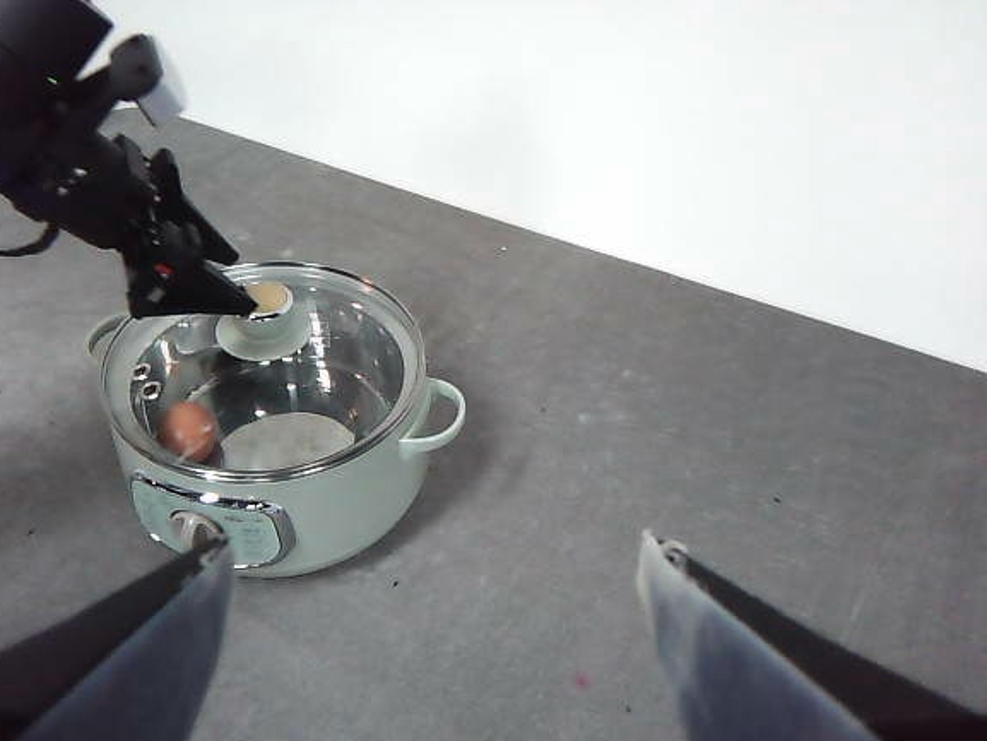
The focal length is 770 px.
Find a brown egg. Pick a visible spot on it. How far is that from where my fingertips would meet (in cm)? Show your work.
Where the fingertips would meet: pixel (452, 557), depth ≈ 13.4 cm
Brown egg: pixel (187, 428), depth ≈ 59.8 cm
Ahead = object depth − fingertip depth = 59.8 − 13.4 = 46.4 cm
Right of the fingertips ≈ -20.6 cm
Down from the fingertips ≈ -1.0 cm
Straight-line distance = √(ahead² + right² + down²) = √(46.4² + (-20.6)² + (-1.0)²) = 50.8 cm
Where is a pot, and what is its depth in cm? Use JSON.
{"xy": [271, 428], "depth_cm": 67.6}
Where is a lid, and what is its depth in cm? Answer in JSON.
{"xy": [281, 392], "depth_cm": 67.7}
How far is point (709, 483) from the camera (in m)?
0.687
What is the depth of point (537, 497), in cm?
66.8
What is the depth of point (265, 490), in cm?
50.9
